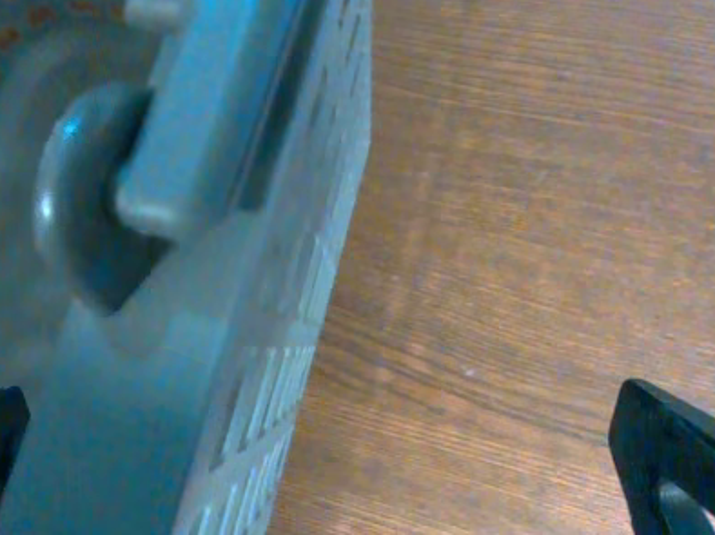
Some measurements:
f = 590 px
- Which ways, and how much each, should the gripper shift so its fingertips land on the grey basket @ column 4, row 28? Measure in millimetres. Use signs: + is left and down and forward.
= [196, -15, 295]
